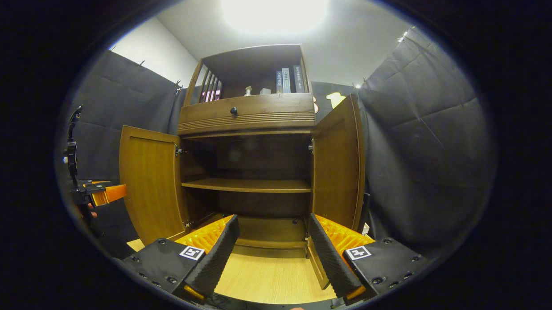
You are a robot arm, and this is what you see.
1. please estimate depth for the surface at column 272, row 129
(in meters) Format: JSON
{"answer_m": 0.460}
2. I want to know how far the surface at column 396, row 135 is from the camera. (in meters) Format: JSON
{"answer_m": 0.657}
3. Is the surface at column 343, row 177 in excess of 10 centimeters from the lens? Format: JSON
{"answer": true}
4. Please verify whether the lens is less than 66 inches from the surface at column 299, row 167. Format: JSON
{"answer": true}
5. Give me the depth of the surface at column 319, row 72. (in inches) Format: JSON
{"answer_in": 45.6}
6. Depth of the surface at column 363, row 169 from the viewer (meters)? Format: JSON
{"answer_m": 0.172}
